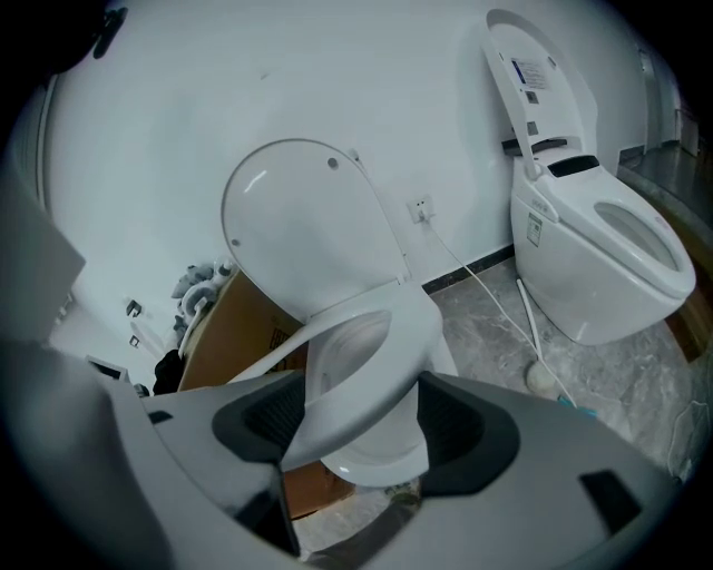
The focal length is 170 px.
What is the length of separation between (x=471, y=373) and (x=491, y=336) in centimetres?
16.6

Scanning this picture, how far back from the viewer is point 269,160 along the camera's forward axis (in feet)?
0.781

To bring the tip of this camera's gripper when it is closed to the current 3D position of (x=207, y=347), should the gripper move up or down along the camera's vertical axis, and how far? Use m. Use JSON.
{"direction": "down", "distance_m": 0.082}

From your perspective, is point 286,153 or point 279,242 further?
point 279,242

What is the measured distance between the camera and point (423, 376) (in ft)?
0.261

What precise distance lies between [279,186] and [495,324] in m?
0.826

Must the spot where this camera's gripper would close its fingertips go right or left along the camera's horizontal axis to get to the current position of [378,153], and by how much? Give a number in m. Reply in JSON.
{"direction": "right", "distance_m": 0.064}

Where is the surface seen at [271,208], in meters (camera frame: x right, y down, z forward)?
(-0.172, -0.157, 0.292)

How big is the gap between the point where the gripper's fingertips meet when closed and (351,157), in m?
0.307

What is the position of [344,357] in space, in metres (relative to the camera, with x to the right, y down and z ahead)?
(-0.042, 0.214, 0.494)

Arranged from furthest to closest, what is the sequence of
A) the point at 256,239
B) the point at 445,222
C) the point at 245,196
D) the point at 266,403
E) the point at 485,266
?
the point at 485,266 → the point at 445,222 → the point at 256,239 → the point at 245,196 → the point at 266,403

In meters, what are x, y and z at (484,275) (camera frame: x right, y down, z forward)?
(0.617, -0.063, 0.715)

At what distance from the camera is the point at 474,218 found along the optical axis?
0.553 meters

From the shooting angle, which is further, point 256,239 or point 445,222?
point 445,222

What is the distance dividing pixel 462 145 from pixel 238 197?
638 mm

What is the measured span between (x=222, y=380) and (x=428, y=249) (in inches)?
30.68

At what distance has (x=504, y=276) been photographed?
651mm

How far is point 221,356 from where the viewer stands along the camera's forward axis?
12.41 inches

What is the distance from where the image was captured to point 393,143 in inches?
15.35

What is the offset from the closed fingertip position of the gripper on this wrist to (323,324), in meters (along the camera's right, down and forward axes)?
(-0.084, 0.041, 0.320)

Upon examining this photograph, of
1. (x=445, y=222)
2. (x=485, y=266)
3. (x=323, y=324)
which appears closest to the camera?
(x=323, y=324)

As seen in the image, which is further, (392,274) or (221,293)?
(221,293)

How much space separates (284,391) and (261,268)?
377mm

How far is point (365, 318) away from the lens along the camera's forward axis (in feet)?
1.320

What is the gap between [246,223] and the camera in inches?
12.05

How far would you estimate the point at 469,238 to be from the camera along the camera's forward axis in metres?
0.612

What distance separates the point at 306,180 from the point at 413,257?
1.691ft
